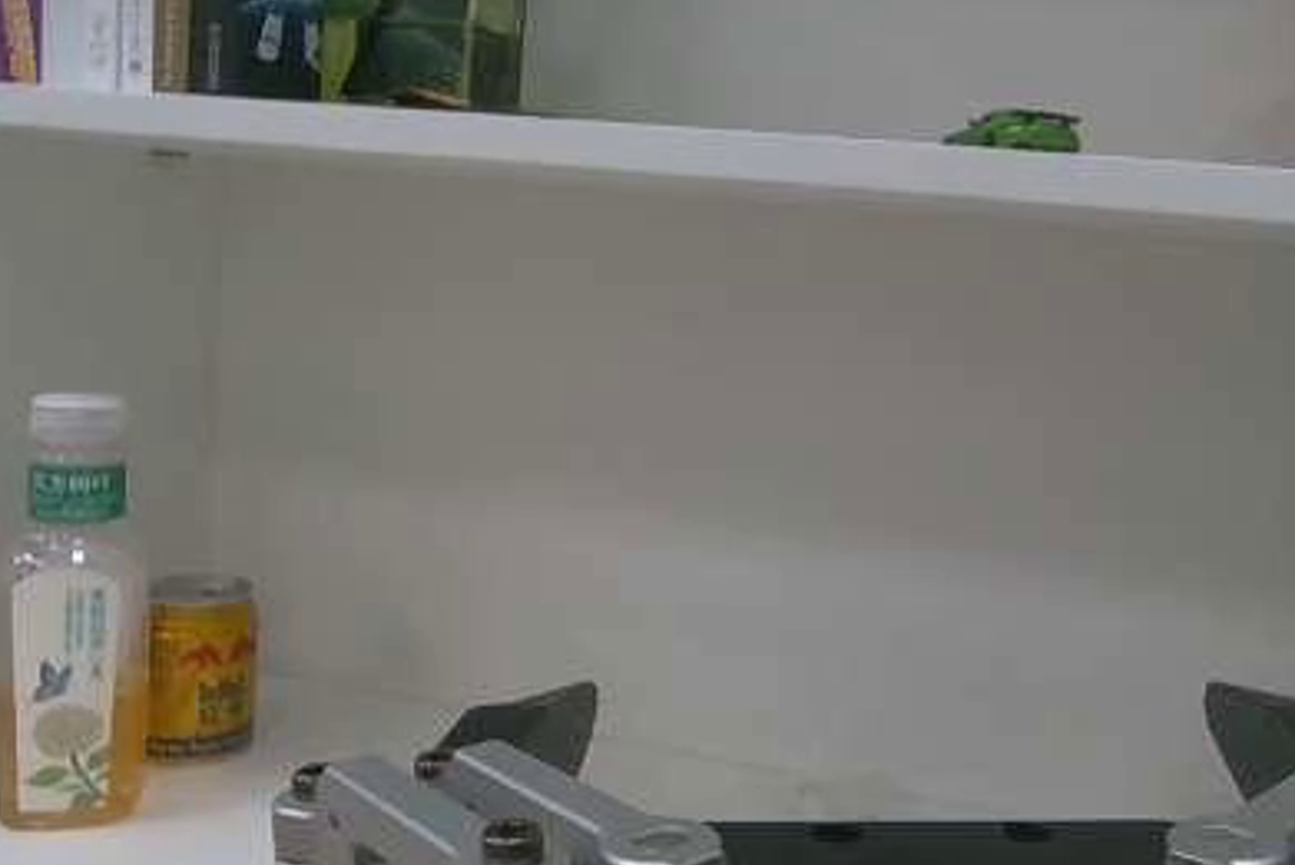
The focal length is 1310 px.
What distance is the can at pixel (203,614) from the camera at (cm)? 68.6
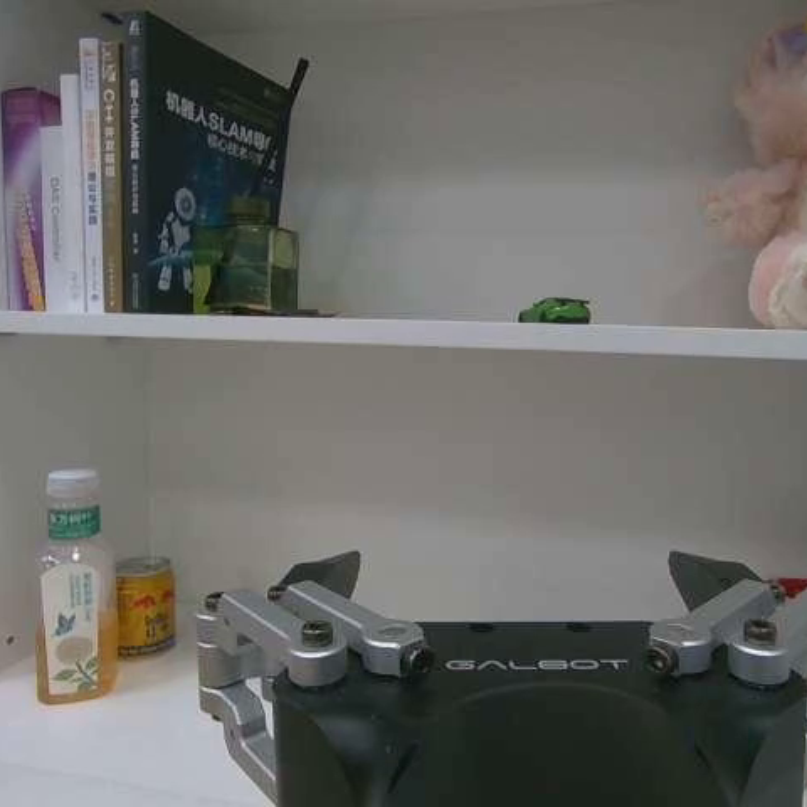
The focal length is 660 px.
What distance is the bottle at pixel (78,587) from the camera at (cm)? 57.4
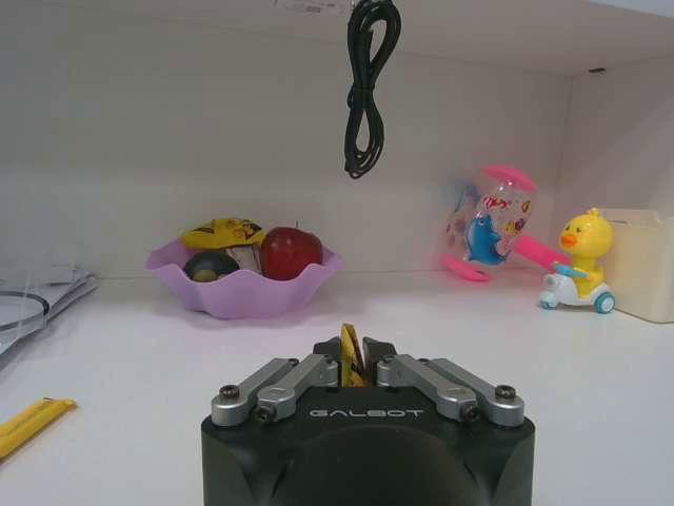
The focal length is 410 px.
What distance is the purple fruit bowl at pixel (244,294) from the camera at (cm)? 39.9
